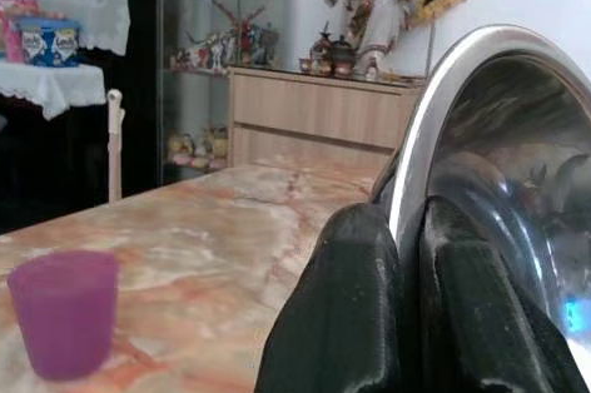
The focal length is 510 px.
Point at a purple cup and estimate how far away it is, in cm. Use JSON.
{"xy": [68, 314], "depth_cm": 35.4}
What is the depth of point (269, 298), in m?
0.523
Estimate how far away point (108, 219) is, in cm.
68.3
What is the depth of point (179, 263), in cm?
58.1
